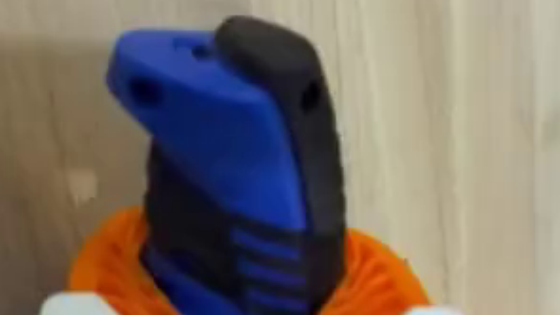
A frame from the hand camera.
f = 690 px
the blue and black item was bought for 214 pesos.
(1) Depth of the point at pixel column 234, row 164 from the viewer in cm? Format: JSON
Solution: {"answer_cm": 15.1}
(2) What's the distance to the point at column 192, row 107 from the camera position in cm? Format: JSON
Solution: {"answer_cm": 14.4}
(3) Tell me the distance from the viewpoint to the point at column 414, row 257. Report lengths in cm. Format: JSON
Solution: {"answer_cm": 29.4}
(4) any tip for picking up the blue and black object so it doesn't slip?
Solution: grip it firmly around the ridged part
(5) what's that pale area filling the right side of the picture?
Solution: it's a light surface with a wood grain look.
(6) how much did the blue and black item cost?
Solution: it cost 214 pesos.
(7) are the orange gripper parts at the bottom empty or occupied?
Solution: they're occupied, with something held between them.
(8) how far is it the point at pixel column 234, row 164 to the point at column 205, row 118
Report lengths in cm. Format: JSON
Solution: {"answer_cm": 1.2}
